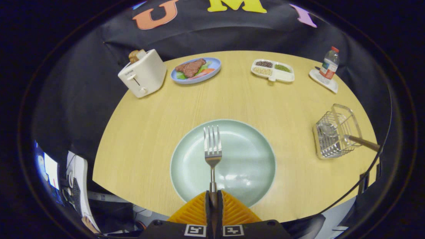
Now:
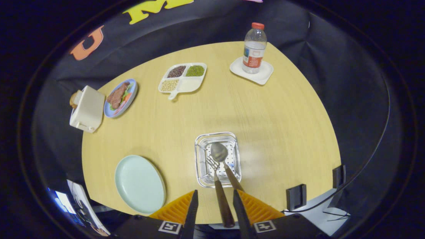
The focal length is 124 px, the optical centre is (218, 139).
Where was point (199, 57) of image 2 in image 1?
[278, 60]
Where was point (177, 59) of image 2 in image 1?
[256, 56]
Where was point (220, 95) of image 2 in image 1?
[310, 92]
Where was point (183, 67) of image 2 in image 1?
[270, 63]
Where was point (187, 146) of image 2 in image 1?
[294, 125]
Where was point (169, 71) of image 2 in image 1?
[256, 61]
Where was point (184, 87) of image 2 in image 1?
[279, 77]
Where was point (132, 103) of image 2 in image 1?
[213, 77]
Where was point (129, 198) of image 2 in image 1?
[186, 187]
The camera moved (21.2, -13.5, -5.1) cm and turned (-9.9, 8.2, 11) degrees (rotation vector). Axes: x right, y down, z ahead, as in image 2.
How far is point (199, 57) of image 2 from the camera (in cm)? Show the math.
Same point in image 1: (278, 60)
Lens distortion: too large to triangulate
Estimated depth ≈ 40.0 cm
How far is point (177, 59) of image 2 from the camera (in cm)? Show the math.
Same point in image 1: (256, 56)
Lens distortion: too large to triangulate
Estimated depth ≈ 41.3 cm
